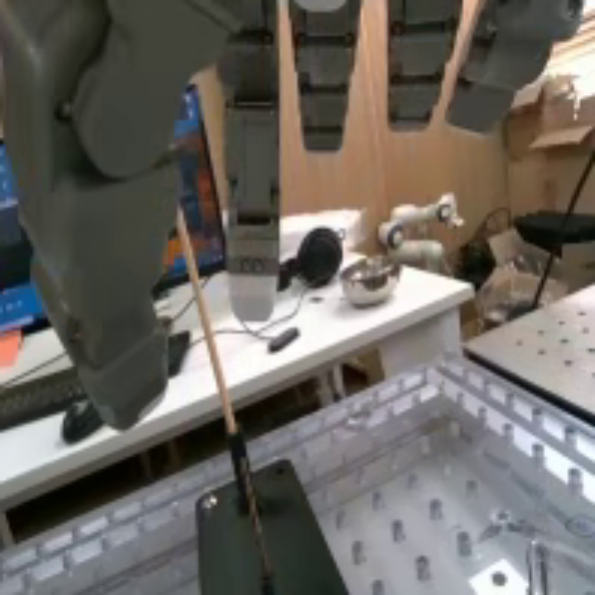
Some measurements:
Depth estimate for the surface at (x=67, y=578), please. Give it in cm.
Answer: Approximately 26.6 centimetres.
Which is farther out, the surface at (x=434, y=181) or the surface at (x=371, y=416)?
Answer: I'd go with the surface at (x=434, y=181).
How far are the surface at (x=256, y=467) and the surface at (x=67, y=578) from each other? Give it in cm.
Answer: Looks like 13.3 centimetres.
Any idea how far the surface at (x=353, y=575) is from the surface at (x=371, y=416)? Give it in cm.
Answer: My estimate is 13.0 centimetres.
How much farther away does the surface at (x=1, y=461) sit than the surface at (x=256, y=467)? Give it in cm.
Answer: Something like 29.4 centimetres.
